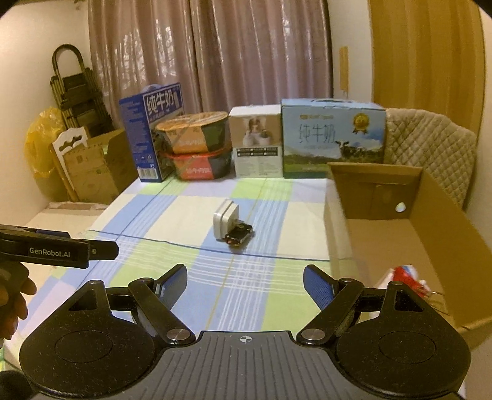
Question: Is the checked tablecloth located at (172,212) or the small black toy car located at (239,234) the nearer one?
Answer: The small black toy car.

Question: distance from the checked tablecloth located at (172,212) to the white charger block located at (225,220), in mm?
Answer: 193 millimeters.

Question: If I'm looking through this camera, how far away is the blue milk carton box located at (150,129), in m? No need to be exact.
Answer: 0.59 meters.

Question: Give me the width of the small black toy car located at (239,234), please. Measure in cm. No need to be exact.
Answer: 4 centimeters.

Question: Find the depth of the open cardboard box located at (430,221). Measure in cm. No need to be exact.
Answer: 33 centimeters.

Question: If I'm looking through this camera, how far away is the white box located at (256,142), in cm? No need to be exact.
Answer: 58 centimeters.

